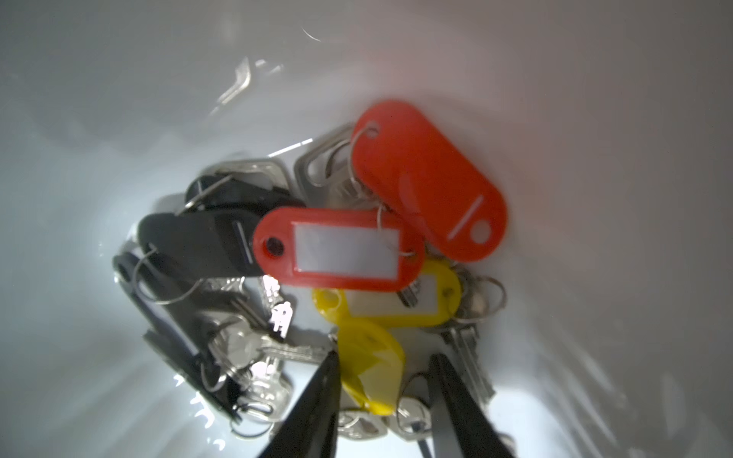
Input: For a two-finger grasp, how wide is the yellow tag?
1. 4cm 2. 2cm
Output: 2
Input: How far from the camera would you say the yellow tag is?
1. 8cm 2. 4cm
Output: 1
